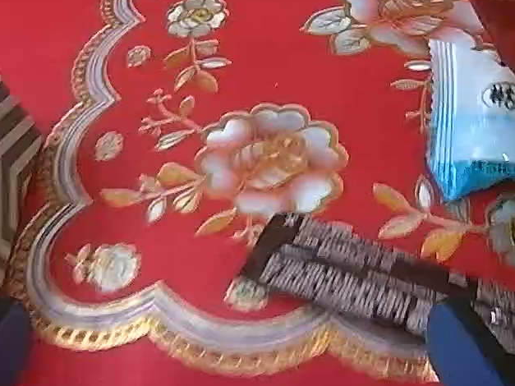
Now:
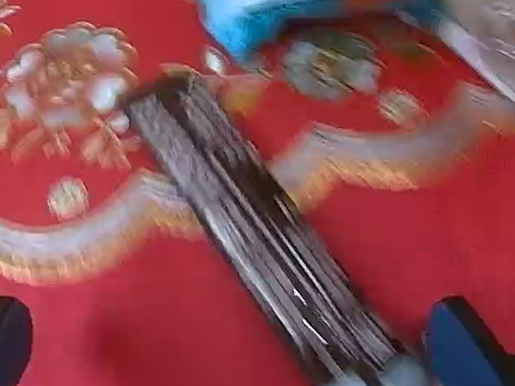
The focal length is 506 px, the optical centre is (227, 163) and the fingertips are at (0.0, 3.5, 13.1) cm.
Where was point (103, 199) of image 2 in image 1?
[283, 308]
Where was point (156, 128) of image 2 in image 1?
[360, 256]
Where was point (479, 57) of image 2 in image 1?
out of view
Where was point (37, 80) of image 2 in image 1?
[240, 154]
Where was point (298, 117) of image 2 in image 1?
[487, 276]
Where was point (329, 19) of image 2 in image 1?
out of view
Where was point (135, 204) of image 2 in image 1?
[315, 324]
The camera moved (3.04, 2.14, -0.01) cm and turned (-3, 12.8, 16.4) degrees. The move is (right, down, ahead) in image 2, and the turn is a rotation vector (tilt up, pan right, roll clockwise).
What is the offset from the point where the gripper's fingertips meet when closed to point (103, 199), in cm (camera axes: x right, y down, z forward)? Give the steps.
In image 1: (283, 308)
Lens distortion: small
Without the rotation = (283, 308) rotated by (3, -12.8, -16.4) degrees = (205, 274)
Disparity in x = 205 − 103 = 102 px
Pixels from centre = 205 − 227 = -22 px
Depth = (focal length × move right − pixels from centre × move ahead) / disparity = (506 × 3.04 − (-22) × (-0.01)) / 102 = (1538.24 − 0.22) / 102 = 1538.02 / 102 = 15.1 cm
Right of the camera = (x − centre x) × depth / focal length = (103 − 227) × 15.1 / 506 = -3.7 cm
Down from the camera = (y − centre y) × depth / focal length = (199 − 163) × 15.1 / 506 = 1.1 cm
Offset = (right, down, depth) − fingertips = (-3.7, 1.1, 15.1) − (0.0, 3.5, 13.1) = (-3.7, -2.4, 2.0) cm
Would closing now pinch that exact spot? no
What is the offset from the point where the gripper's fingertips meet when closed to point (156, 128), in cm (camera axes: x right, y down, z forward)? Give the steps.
In image 1: (360, 256)
Lens distortion: small
Without the rotation = (360, 256) rotated by (3, -12.8, -16.4) degrees = (261, 202)
Disparity in x = 261 − 156 = 105 px
Pixels from centre = 261 − 227 = 34 px
Depth = (focal length × move right − pixels from centre × move ahead) / disparity = (506 × 3.04 − 34 × (-0.01)) / 105 = (1538.24 − (-0.34)) / 105 = 1538.58 / 105 = 14.7 cm
Right of the camera = (x − centre x) × depth / focal length = (156 − 227) × 14.7 / 506 = -2.1 cm
Down from the camera = (y − centre y) × depth / focal length = (128 − 163) × 14.7 / 506 = -1.0 cm
Offset = (right, down, depth) − fingertips = (-2.1, -1.0, 14.7) − (0.0, 3.5, 13.1) = (-2.1, -4.5, 1.6) cm
Would closing now pinch that exact spot? no
